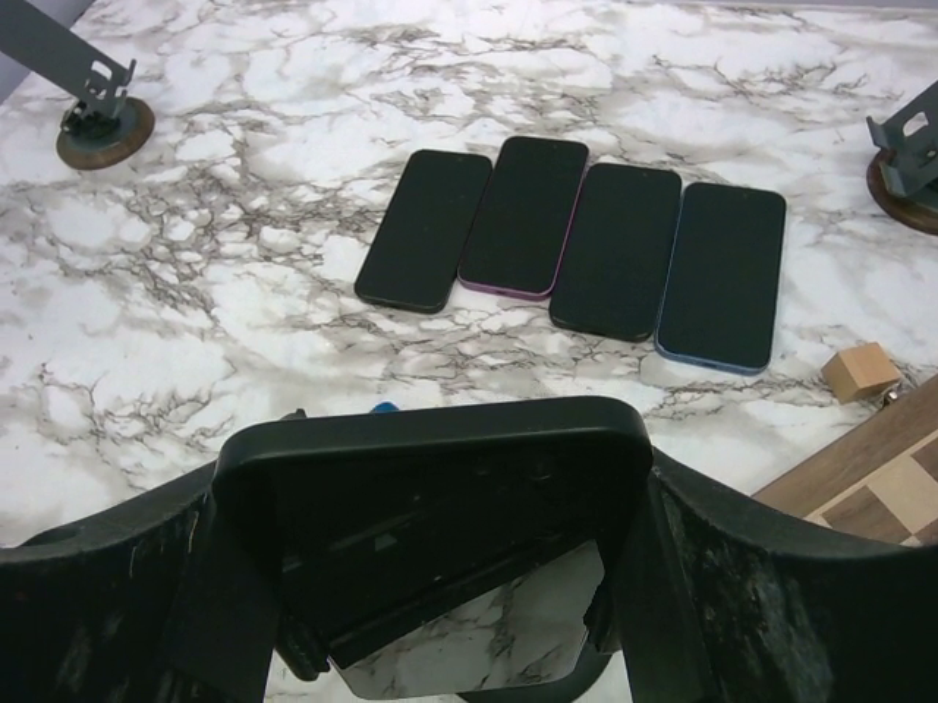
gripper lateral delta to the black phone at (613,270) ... 10.5 centimetres right
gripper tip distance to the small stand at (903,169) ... 40.2 centimetres
